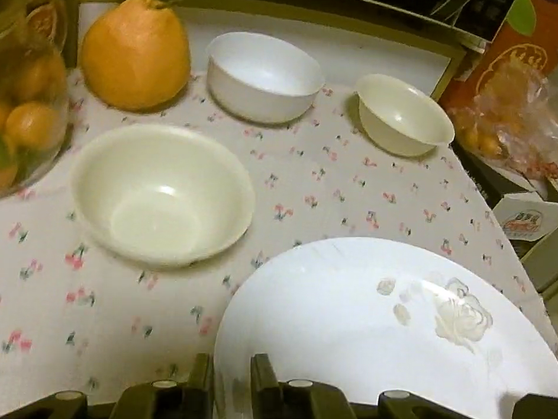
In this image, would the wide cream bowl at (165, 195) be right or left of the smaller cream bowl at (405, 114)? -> Left.
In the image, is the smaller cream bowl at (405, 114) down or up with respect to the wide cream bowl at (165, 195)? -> Up.
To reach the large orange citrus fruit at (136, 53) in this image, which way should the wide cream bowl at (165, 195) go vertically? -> Up.
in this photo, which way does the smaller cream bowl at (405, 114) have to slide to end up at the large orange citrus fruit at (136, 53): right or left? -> Left.
